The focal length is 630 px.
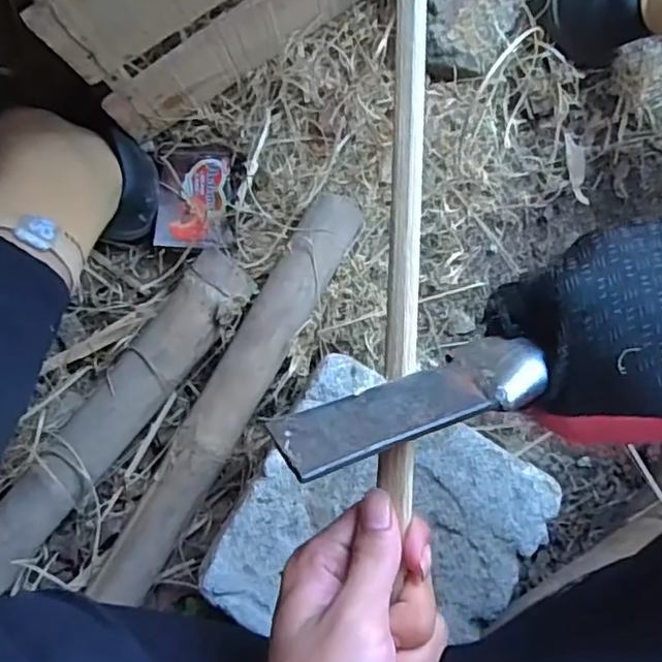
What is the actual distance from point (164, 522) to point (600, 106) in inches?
20.06

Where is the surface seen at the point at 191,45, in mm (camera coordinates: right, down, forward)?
(-107, -217, 475)

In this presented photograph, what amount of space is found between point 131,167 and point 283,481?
28.4cm

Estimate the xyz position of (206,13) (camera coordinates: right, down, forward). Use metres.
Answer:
(-0.088, -0.223, 0.439)

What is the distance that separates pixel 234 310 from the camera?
51.6 centimetres

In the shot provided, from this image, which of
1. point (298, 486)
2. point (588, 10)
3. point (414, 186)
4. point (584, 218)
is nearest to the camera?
point (414, 186)

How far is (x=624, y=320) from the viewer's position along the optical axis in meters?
0.265

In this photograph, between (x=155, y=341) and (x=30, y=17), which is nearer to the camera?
(x=30, y=17)

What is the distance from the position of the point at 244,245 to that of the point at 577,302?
0.339 m

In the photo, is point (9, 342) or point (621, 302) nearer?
point (621, 302)

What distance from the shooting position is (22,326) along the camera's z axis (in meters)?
0.381

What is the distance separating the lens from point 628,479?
1.759ft

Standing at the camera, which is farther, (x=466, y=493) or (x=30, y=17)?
(x=466, y=493)

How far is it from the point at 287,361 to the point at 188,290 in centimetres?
10.2

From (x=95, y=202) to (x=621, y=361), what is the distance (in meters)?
0.386

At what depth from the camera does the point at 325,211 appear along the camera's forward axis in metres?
0.521

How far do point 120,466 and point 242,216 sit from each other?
245 mm

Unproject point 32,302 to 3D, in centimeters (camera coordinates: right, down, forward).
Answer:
(-18.9, -1.8, 39.2)

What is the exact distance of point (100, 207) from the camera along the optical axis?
48.4 centimetres

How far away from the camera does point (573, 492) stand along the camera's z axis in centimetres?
54.2

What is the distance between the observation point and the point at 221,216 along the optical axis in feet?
1.800

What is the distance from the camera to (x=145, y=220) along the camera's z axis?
54.6 cm

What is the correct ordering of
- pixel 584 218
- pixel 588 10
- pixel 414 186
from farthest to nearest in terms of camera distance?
pixel 584 218 > pixel 588 10 > pixel 414 186
